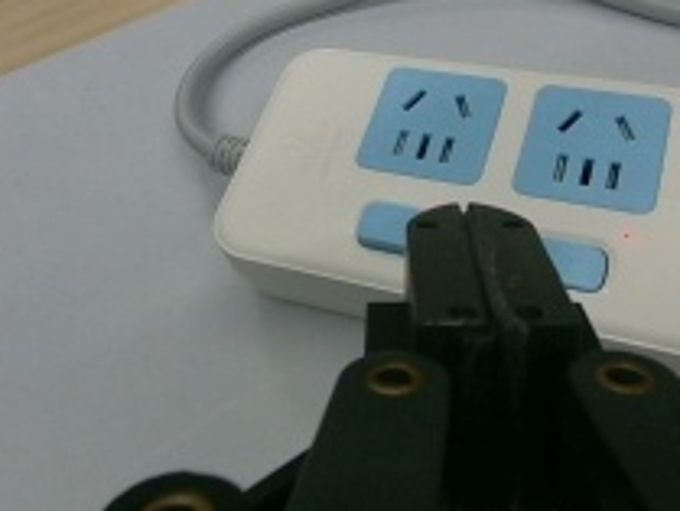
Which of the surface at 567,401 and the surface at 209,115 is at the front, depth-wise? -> the surface at 567,401
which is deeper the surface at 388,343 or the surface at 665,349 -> the surface at 665,349
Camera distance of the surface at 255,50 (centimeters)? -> 25.7 cm
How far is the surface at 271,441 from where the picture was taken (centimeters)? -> 19.0 cm
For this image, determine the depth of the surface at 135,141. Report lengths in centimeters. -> 25.2 cm
